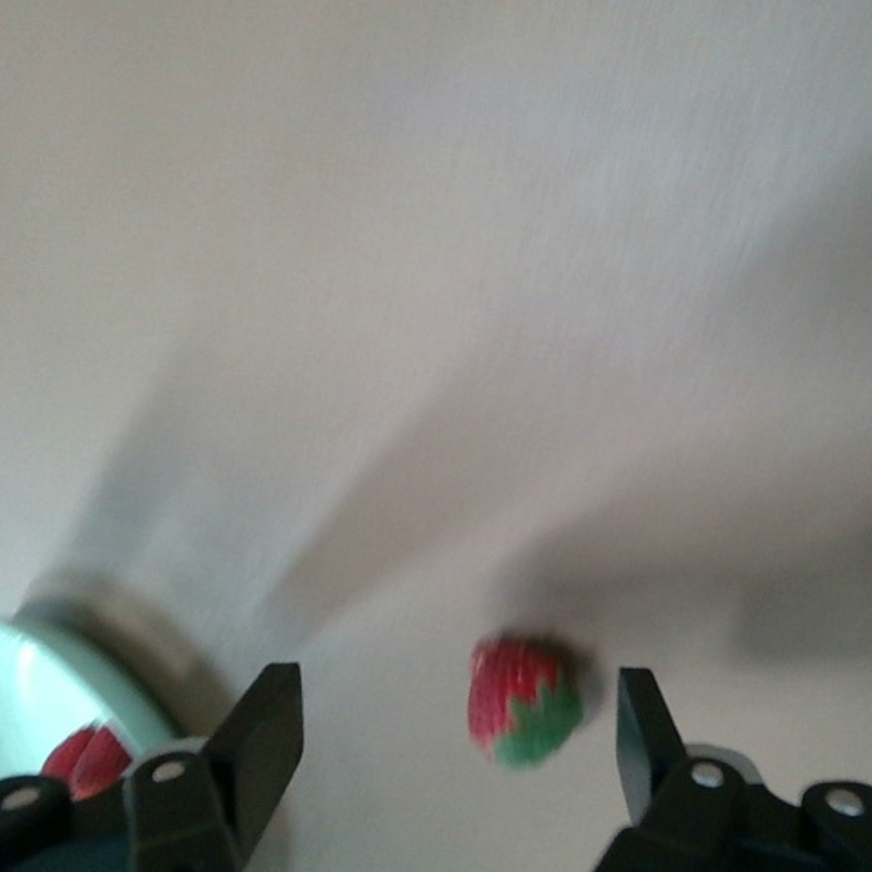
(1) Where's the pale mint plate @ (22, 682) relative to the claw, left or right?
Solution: Left.
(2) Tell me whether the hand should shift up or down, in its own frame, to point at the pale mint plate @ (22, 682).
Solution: Down.
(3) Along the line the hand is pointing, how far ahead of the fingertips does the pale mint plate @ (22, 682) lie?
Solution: 20.0 cm.
